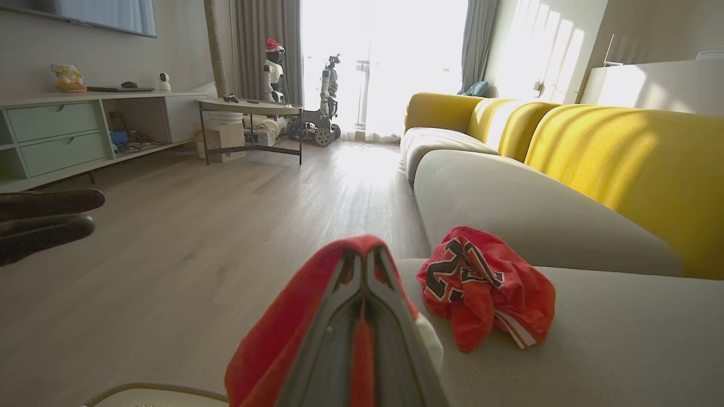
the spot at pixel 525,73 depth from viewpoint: 8.0 feet
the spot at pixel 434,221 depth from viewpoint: 3.6 feet
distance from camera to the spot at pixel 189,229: 4.3 feet
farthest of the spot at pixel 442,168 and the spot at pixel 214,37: The spot at pixel 214,37
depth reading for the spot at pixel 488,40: 11.1 feet
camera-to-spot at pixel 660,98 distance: 3.9 feet
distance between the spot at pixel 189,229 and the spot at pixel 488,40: 12.4 feet
